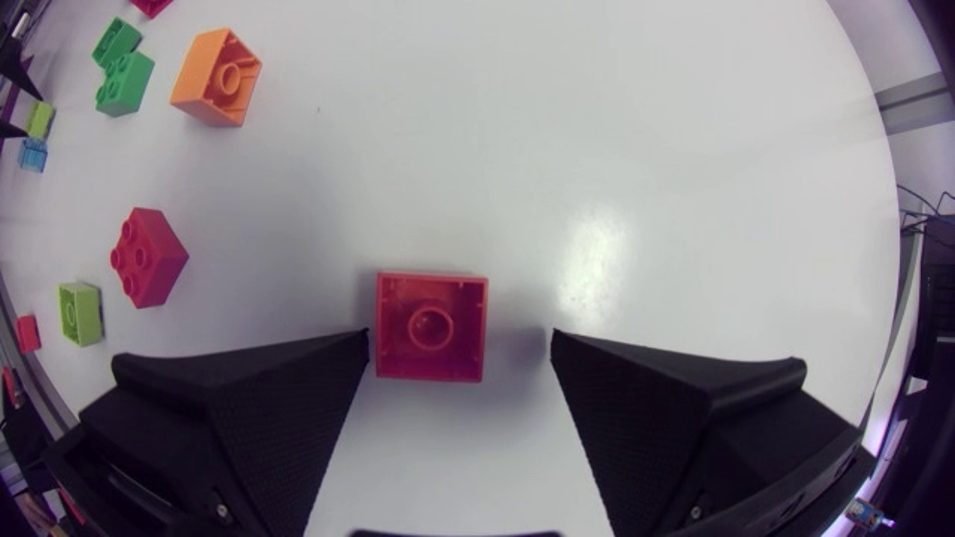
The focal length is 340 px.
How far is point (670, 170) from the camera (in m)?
0.124
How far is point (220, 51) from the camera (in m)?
0.084
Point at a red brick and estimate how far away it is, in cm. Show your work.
Position in the image: (430, 327)
Edges: (374, 324), (485, 329)
Apparent size = sqrt((485 - 374)**2 + (329 - 324)**2) = 111 px
Real size ~ 3.5 cm
Depth = focal length * real size / apparent size = 340 * 3.5 / 111 = 10.7 cm
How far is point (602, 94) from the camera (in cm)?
12.2
